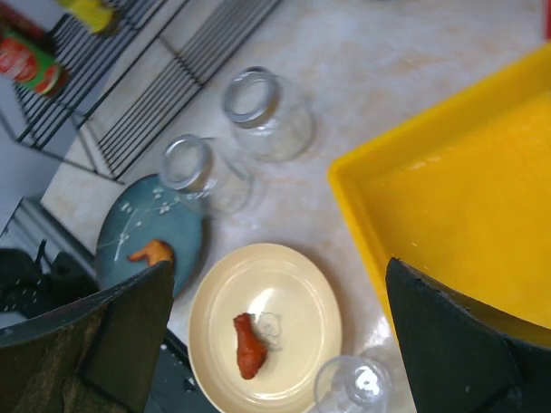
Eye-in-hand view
Question: Would lining up on the plate at <268, 281> mean heading right?
a. No b. Yes
Answer: a. No

Question: distance left right from fingers to the yellow tray at <466, 192>?
a. 19 cm right b. 19 cm left
Answer: a. 19 cm right

Question: How far must the jaws travel forward to reach the level of the plate at <268, 281>?
a. 14 cm b. 45 cm c. 25 cm
Answer: a. 14 cm

Question: find the forward offset of the yellow tray at <466, 192> from the fingertips along the gripper's pointing direction
a. 18 cm b. 7 cm c. 11 cm d. 28 cm
Answer: a. 18 cm

